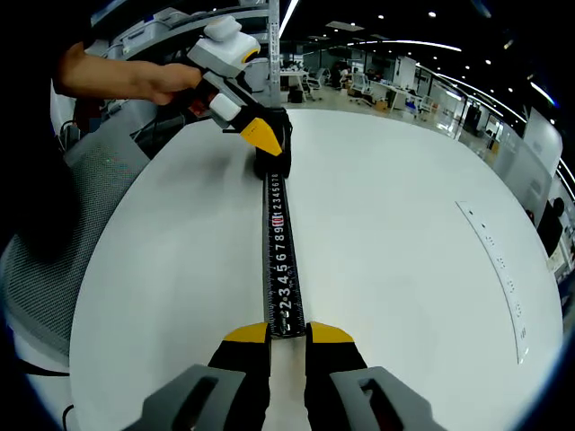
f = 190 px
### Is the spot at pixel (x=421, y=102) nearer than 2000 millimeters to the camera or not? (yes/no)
no

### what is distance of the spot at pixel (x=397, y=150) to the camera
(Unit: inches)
13.1 inches

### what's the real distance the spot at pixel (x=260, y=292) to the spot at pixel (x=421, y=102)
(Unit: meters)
5.385 meters

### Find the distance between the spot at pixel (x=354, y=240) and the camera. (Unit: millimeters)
181 millimeters

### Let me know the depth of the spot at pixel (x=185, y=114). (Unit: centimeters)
80.5 centimeters

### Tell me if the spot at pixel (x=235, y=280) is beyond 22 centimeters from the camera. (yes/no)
no

